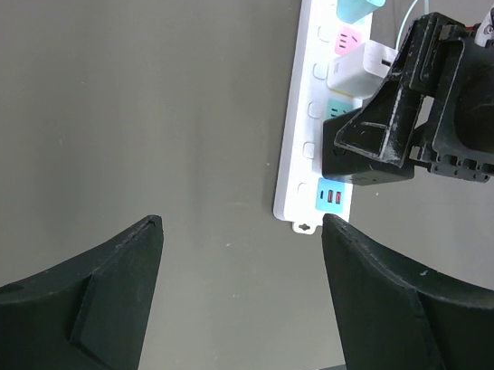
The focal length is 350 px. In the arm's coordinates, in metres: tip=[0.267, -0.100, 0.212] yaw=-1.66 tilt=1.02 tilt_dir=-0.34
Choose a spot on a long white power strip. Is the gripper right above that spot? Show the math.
Long white power strip: at (311, 96)
Where the gripper would land: (163, 216)
Offset right in the picture: about 0.142 m
Offset up in the picture: about 0.122 m
Picture right, in the arm's axes = (cos(yaw), sin(yaw)) = (cos(-1.66), sin(-1.66)) = (-0.089, -0.996)
Picture up, in the arm's axes = (-sin(yaw), cos(yaw)) = (0.996, -0.089)
Move = offset right * picture right + offset up * picture up = 0.142 * (-0.089, -0.996) + 0.122 * (0.996, -0.089) = (0.109, -0.152) m
New position = tip + move = (0.267, -0.100) + (0.109, -0.152) = (0.376, -0.252) m
Distance to move = sqrt(0.109^2 + (-0.152)^2) = 0.187 m
Lined up (within 0.02 m)? 0.187 >= 0.02, so no
